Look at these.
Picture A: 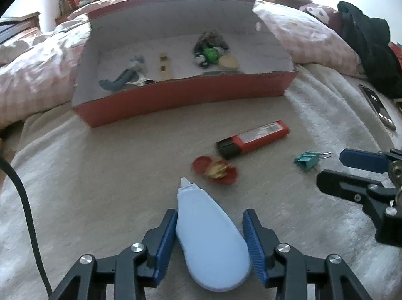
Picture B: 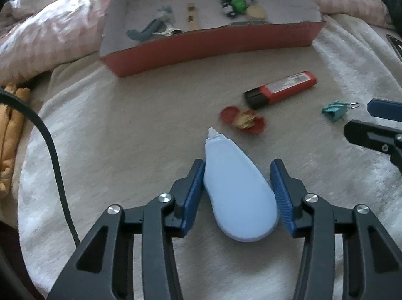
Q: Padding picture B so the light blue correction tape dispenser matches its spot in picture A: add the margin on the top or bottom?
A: top
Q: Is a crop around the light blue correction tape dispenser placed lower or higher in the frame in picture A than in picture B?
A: lower
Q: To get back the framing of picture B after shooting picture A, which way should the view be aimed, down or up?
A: down
